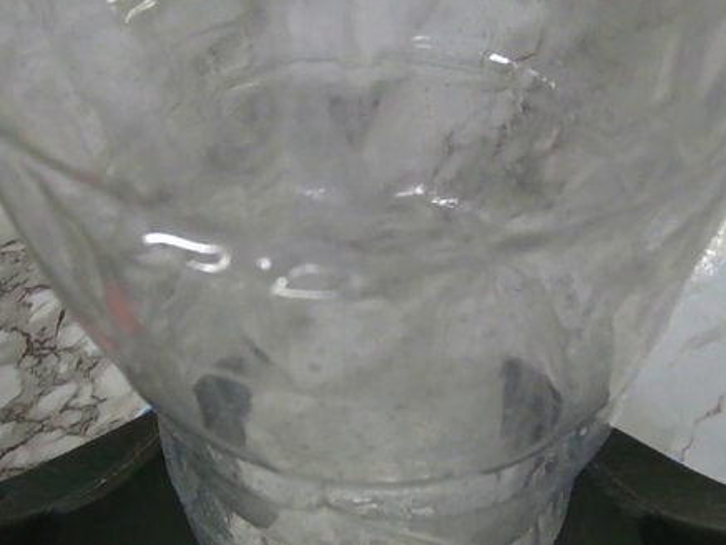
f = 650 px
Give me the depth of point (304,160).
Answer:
roughly 38cm
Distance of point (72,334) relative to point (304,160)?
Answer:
roughly 16cm
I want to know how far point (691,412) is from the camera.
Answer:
roughly 26cm
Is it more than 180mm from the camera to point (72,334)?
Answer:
yes
